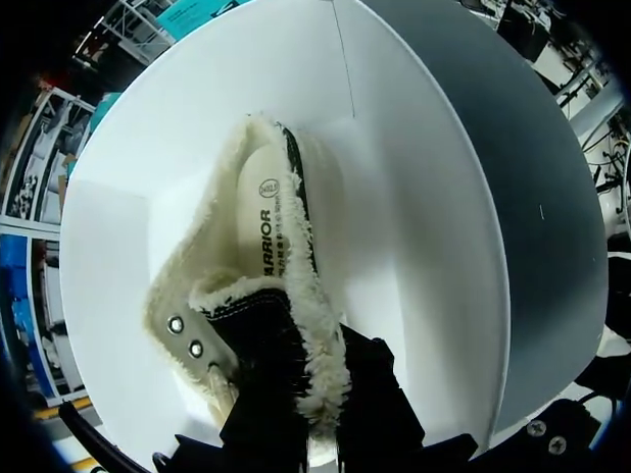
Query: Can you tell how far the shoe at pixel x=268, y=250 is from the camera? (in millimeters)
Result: About 115mm from the camera.
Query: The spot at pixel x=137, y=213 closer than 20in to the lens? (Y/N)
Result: Y
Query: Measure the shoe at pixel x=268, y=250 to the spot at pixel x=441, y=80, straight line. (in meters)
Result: I get 0.258m.
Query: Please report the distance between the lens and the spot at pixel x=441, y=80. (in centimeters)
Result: Roughly 16.6cm from the viewpoint.
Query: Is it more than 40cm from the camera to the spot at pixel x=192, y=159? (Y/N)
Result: N
